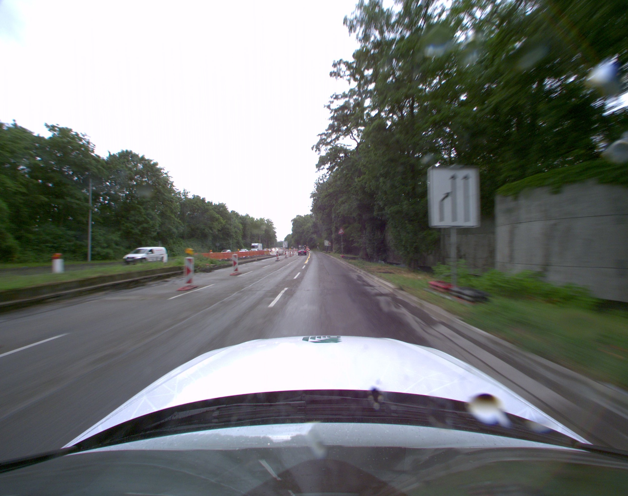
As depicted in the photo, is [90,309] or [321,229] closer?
[90,309]

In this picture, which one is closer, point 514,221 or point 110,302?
point 110,302

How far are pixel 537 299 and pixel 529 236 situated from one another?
3.34 metres

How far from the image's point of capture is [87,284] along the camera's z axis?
9.22 meters

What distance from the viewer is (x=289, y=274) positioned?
14.2 meters

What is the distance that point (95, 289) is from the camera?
9.27 m

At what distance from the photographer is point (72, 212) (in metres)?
28.2

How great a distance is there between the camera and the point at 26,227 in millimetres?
23808

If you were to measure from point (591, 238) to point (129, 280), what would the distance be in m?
17.5

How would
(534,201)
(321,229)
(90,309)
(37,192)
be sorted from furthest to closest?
(321,229) > (37,192) > (534,201) > (90,309)

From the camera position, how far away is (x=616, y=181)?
6.72 m

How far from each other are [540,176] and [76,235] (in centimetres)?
4384

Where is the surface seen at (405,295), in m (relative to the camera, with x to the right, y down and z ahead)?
(2.61, 1.44, 7.06)

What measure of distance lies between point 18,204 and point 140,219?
11.5 m

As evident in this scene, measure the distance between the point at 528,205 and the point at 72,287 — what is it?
1691 cm

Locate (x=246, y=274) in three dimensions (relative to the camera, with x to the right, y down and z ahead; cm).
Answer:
(-442, 170, 1437)

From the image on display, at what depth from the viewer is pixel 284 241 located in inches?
2455

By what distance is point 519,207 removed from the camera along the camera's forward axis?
8.74 metres

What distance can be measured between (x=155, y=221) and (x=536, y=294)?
43.4 meters

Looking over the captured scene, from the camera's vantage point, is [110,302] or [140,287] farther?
[140,287]

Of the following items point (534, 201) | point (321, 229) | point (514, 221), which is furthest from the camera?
point (321, 229)

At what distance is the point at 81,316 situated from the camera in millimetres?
5743

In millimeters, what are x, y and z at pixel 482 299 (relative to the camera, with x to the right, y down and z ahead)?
(3727, 1192, 5353)
